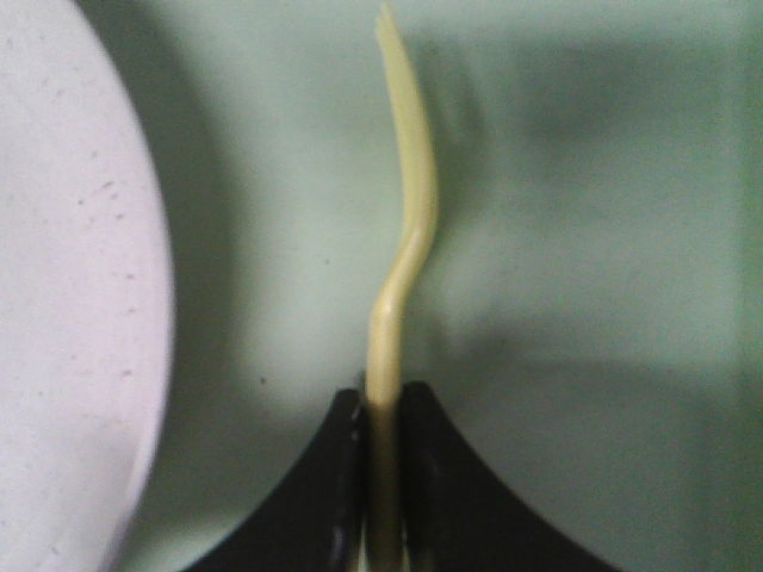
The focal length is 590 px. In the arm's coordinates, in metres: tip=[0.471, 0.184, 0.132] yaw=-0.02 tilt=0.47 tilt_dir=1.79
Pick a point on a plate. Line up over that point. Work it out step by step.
Plate: pixel (86, 285)
Going straight down, the gripper lands at: (397, 426)
Gap right in the picture ≈ -0.066 m
Gap up in the picture ≈ 0.033 m
Picture right, in the arm's axes = (cos(yaw), sin(yaw)) = (cos(-0.02), sin(-0.02)) = (1.000, -0.020)
Picture up, in the arm's axes = (-sin(yaw), cos(yaw)) = (0.020, 1.000)
Move = gap right × picture right + gap up × picture up = -0.066 × (1.000, -0.020) + 0.033 × (0.020, 1.000) = (-0.065, 0.034) m
Goal = tip + move = (0.471, 0.184) + (-0.065, 0.034) = (0.406, 0.218) m
Length of the move = √((-0.065)² + 0.034²) = 0.073 m
Lined up already (within 0.02 m)? 0.073 ≥ 0.02, so no
